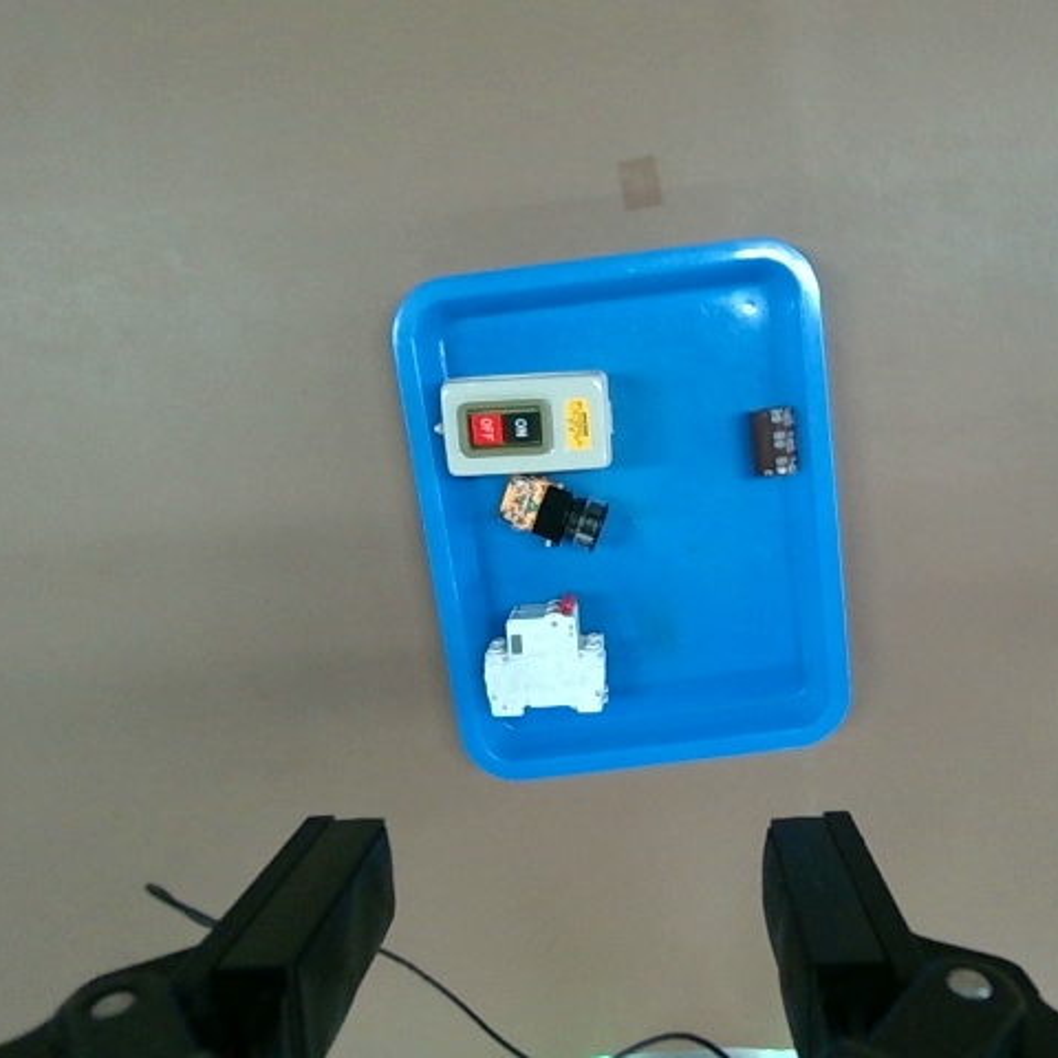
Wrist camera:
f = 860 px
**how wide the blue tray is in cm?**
Something like 26.3 centimeters.

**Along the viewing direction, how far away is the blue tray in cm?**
About 58.5 centimeters from the camera.

